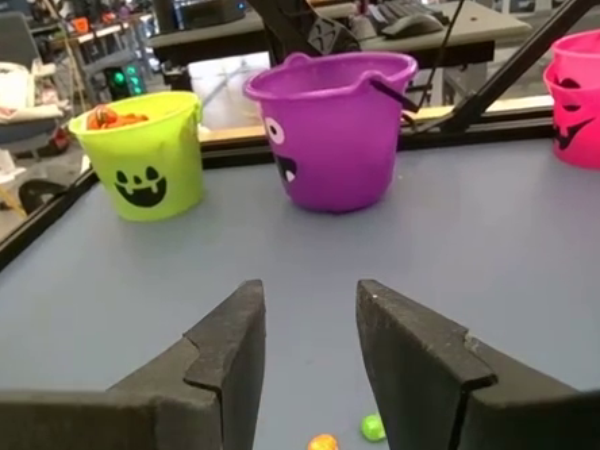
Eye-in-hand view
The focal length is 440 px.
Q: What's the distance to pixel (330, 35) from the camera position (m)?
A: 0.521
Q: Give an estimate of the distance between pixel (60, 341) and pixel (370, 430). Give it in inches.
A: 9.8
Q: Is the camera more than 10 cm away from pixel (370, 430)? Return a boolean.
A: True
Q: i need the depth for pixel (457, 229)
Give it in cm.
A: 40.7
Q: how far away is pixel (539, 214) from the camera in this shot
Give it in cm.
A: 41.1
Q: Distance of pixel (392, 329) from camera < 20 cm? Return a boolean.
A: True
